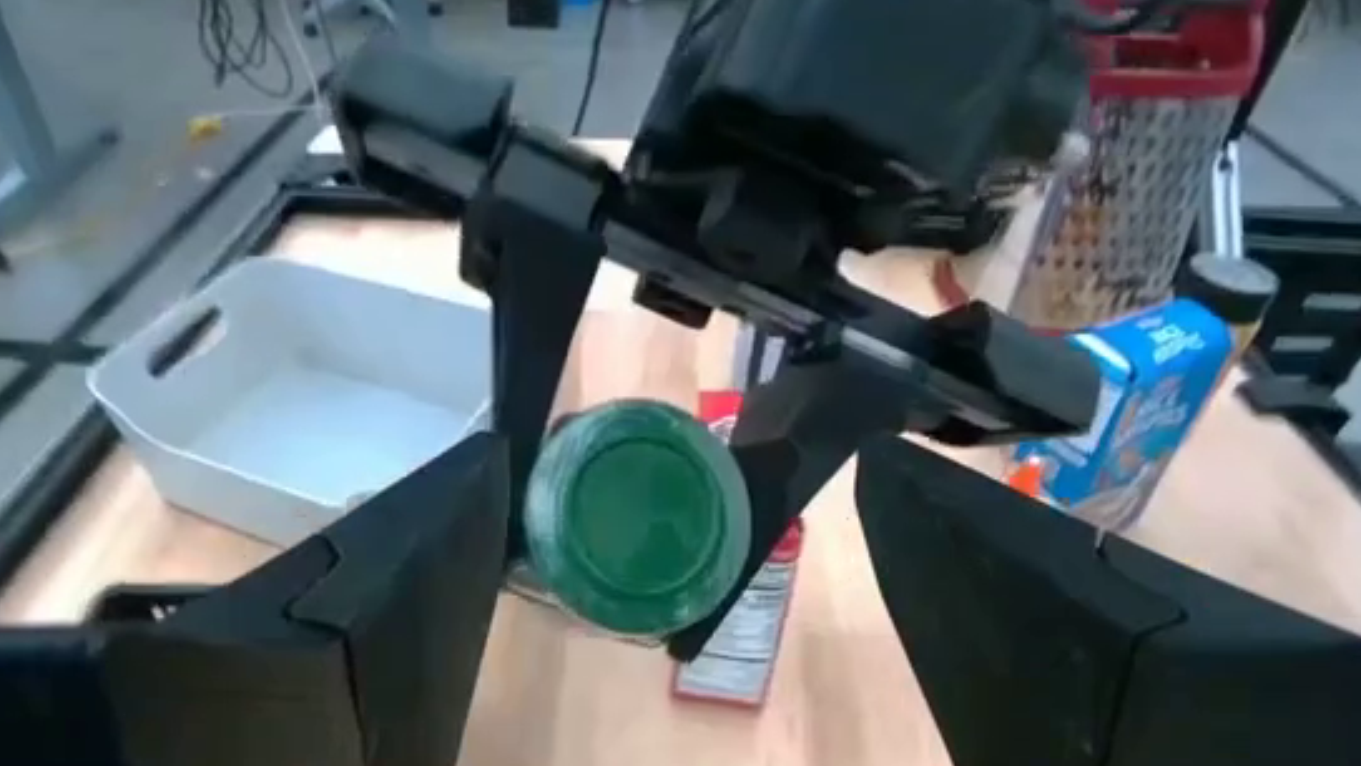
What's the z-distance of the green-lidded jar seen at [639, 518] from the camera? around 15.6 centimeters
What's the actual width across the green-lidded jar seen at [639, 518]? around 4.3 centimeters
